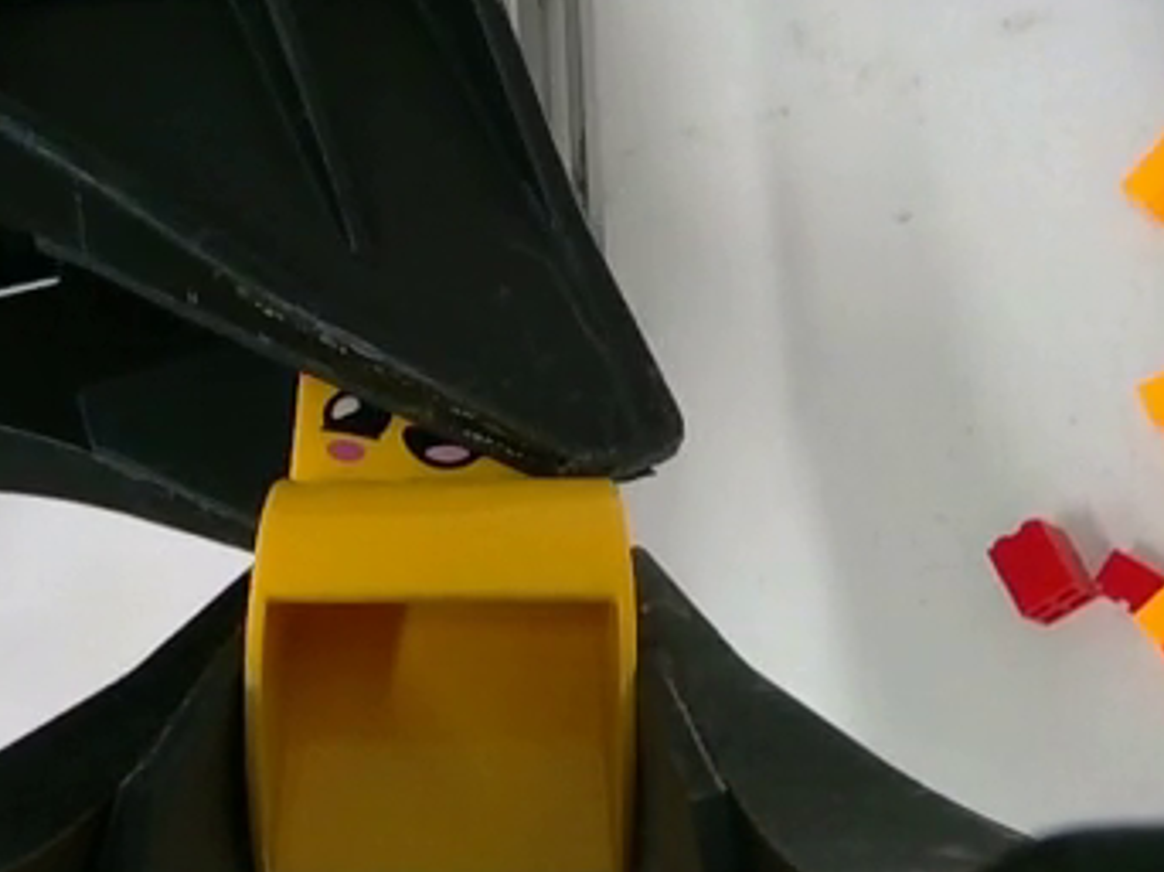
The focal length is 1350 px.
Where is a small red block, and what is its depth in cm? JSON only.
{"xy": [1049, 584], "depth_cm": 32.6}
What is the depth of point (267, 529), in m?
0.117
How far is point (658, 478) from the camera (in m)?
0.443
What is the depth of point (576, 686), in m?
0.113
